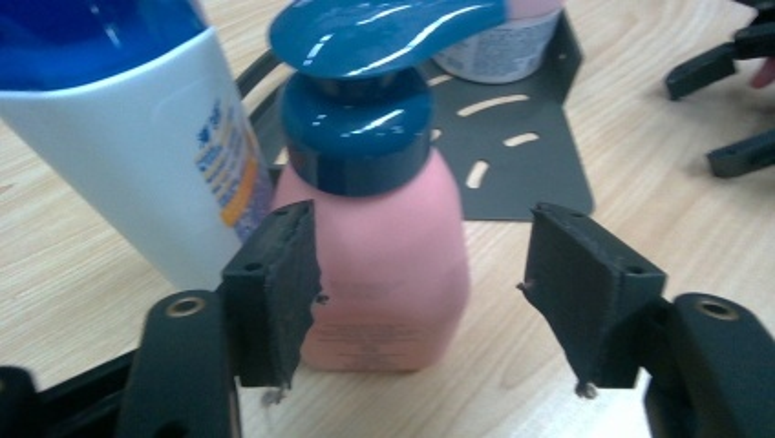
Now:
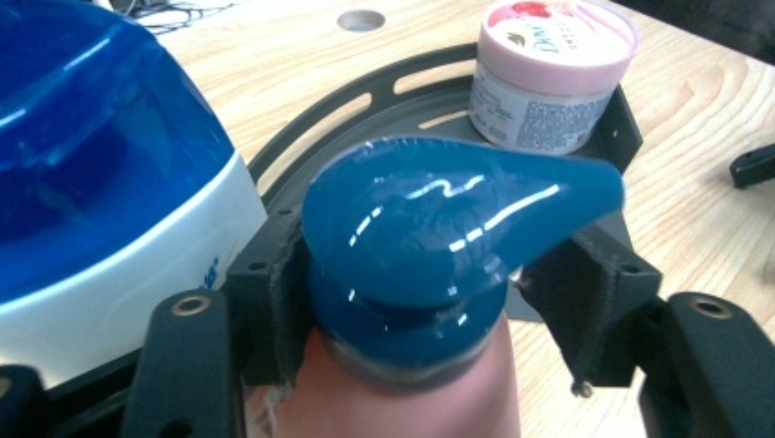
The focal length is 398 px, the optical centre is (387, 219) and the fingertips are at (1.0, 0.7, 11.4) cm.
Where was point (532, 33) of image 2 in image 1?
out of view
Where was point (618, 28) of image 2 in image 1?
out of view
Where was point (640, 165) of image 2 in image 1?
[586, 85]
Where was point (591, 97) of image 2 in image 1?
[536, 20]
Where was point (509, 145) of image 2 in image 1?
[465, 73]
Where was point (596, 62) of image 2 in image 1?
out of view
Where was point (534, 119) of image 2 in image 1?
[487, 45]
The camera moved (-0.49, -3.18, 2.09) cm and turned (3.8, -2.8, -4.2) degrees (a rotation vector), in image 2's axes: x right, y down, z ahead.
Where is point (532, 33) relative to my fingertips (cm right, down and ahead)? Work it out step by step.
In image 1: out of view, so can't triangulate
Estimated depth ≈ 24.4 cm
Right of the camera = (x − centre x) × depth / focal length = (532 − 387) × 24.4 / 398 = 8.9 cm
Down from the camera = (y − centre y) × depth / focal length = (33 − 219) × 24.4 / 398 = -11.4 cm
From the fingertips = (right, down, depth) − fingertips = (8.9, -11.4, 24.4) − (1.0, 0.7, 11.4) = (7.9, -12.1, 13.0) cm
Between the fingers? no
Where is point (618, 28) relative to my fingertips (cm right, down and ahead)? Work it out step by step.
In image 1: out of view, so can't triangulate
Estimated depth ≈ 24.8 cm
Right of the camera ≈ 14.6 cm
Down from the camera ≈ -12.1 cm
From the fingertips = (right, down, depth) − fingertips = (14.6, -12.1, 24.8) − (1.0, 0.7, 11.4) = (13.6, -12.8, 13.4) cm
Between the fingers? no
